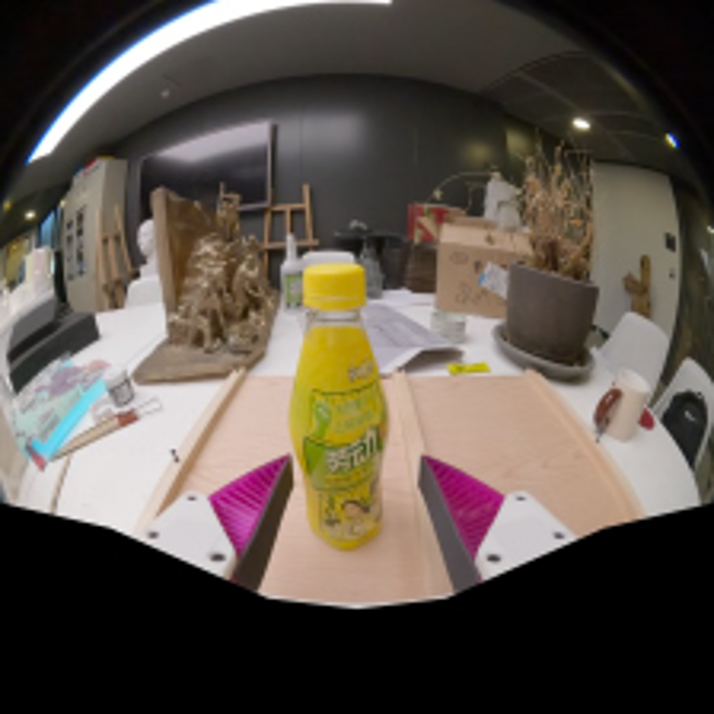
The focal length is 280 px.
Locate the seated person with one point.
No seated person visible
What's the length of the vector from the surface at [288, 559] to the surface at [339, 540]?
About 5.4 centimetres
Is a bottle visible? Write 1 for yes and 0 for no.
1
Give me the depth of the board at [527, 447].
About 30.7 centimetres
How far away from the viewer does the dark pot sit?
About 43.4 centimetres
